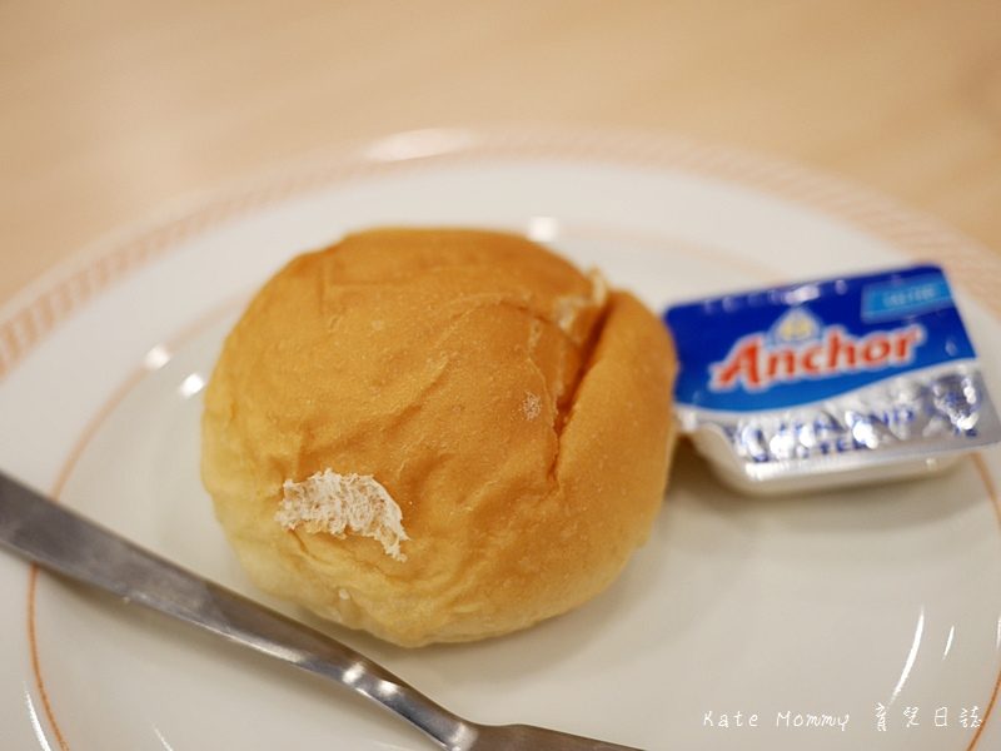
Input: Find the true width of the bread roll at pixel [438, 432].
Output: Width-wise, the bread roll at pixel [438, 432] comes in at 0.070 metres.
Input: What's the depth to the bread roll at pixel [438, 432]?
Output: The bread roll at pixel [438, 432] lies at roughly 0.168 metres from the camera.
